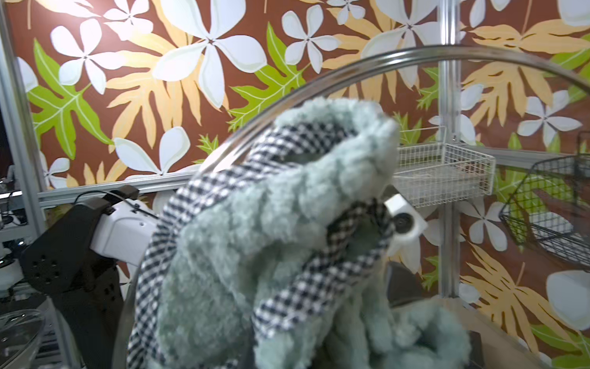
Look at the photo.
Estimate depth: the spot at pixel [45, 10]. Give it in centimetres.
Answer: 48.8 cm
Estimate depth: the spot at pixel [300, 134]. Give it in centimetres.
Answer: 7.1 cm
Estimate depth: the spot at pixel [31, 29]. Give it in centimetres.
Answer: 48.8 cm
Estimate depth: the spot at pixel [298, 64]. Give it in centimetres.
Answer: 63.1 cm
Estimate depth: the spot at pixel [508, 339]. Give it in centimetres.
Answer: 67.3 cm
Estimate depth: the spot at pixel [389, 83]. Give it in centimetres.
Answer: 69.8 cm
